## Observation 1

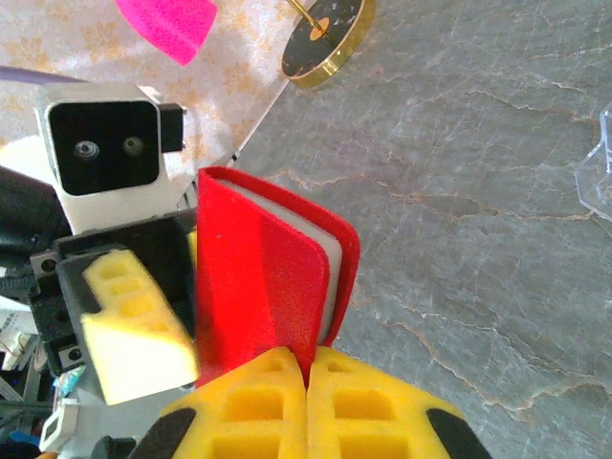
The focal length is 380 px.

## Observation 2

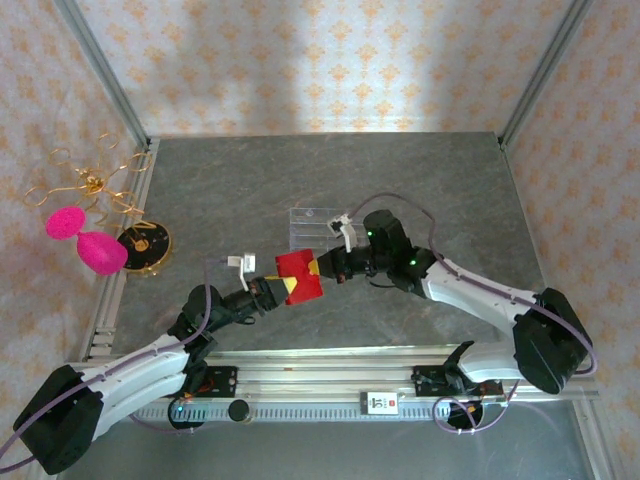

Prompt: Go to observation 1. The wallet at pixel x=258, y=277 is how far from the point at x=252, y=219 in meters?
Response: 0.016

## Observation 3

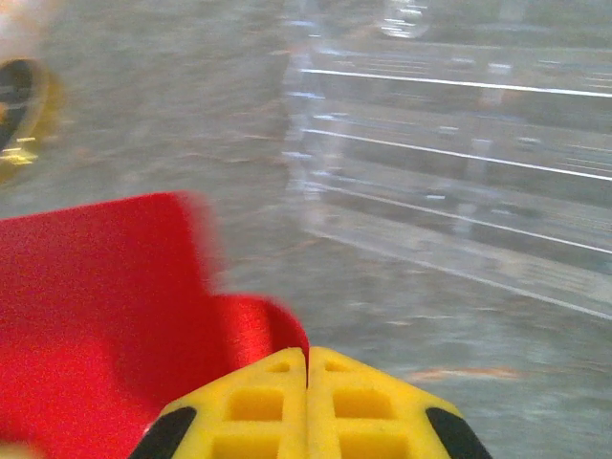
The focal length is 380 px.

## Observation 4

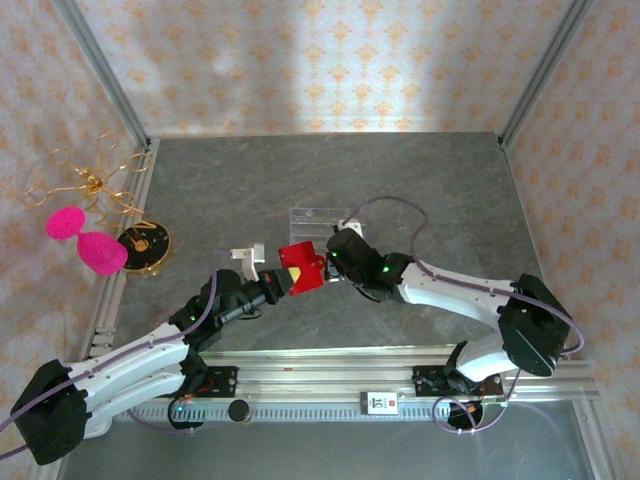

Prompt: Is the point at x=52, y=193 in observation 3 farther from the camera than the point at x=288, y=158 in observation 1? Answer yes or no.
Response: No.

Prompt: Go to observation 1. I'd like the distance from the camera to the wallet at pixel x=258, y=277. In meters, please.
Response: 0.099

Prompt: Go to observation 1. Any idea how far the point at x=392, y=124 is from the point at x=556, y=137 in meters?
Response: 0.149

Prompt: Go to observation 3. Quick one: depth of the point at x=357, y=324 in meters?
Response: 0.224

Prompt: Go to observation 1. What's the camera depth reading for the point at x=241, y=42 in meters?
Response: 0.591

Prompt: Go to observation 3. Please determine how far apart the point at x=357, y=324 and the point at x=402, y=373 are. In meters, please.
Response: 0.037

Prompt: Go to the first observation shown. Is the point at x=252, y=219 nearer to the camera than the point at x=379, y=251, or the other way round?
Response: point at x=252, y=219

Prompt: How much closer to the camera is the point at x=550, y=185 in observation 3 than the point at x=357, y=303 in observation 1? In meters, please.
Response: 0.108

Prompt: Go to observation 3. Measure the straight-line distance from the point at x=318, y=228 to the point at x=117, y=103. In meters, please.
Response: 0.264

